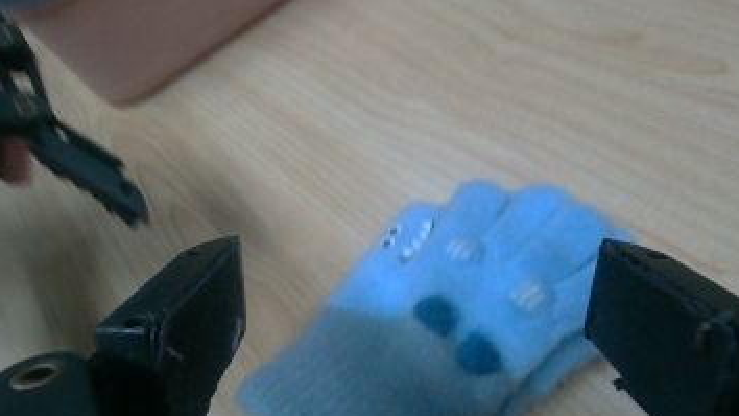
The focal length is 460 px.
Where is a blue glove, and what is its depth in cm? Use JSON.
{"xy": [451, 348], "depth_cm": 14.2}
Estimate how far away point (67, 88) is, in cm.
32.7
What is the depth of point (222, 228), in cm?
22.4
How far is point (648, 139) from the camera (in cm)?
19.4
